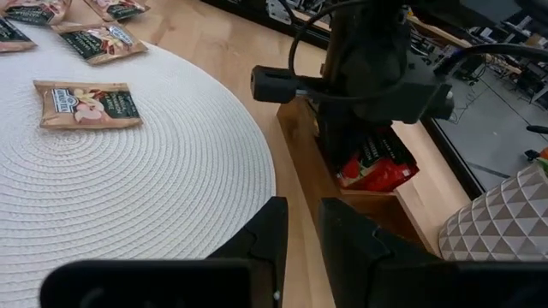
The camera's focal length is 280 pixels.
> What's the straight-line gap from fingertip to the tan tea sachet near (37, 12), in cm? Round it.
38
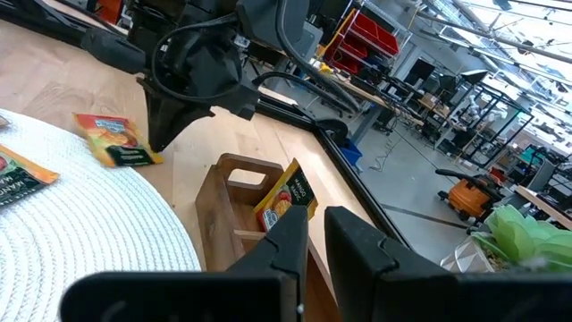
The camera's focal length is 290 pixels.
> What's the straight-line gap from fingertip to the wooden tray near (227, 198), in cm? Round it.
15
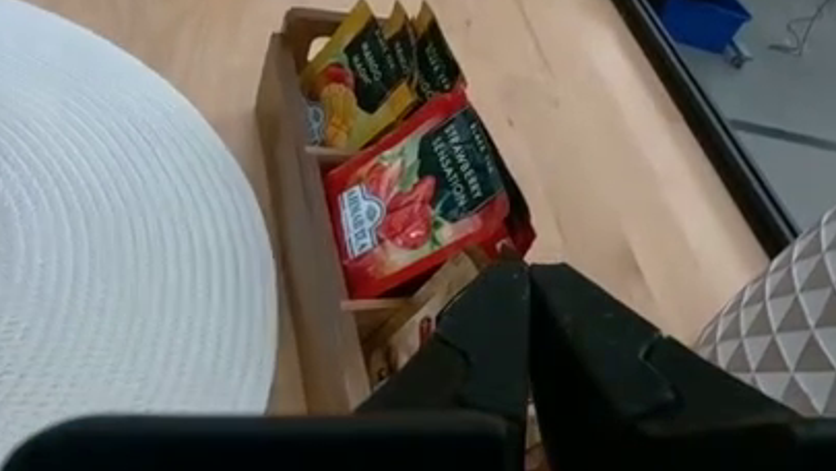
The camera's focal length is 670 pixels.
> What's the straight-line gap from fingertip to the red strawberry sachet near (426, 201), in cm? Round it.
14
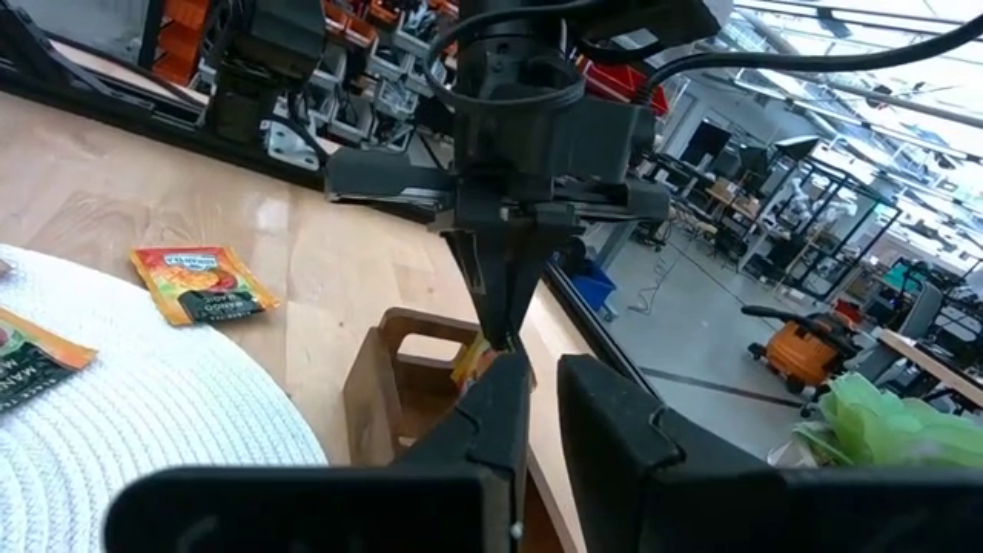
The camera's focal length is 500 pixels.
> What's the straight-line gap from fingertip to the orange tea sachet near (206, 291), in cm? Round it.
27
